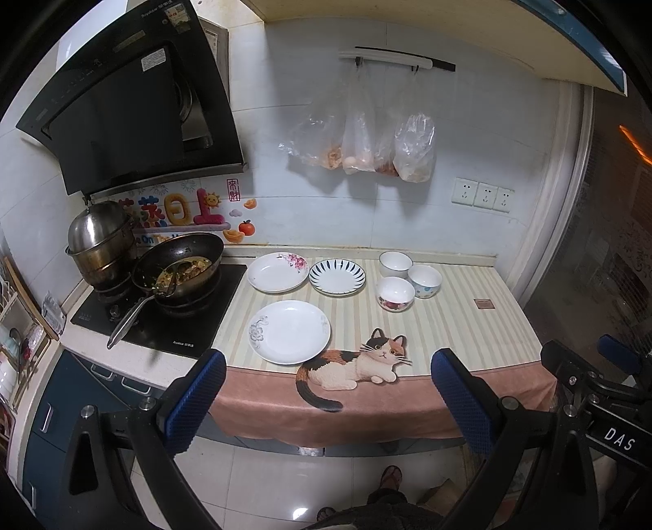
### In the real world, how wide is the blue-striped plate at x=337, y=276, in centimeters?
18.0 centimeters.

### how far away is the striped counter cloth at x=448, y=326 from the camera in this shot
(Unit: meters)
0.646 meters.

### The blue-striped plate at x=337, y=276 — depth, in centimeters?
81.5 centimeters.

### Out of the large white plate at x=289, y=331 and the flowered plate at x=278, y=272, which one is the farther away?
The flowered plate.

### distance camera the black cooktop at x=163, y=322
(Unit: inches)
24.5 inches.

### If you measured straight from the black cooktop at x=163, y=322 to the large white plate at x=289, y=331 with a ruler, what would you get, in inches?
15.5 inches.

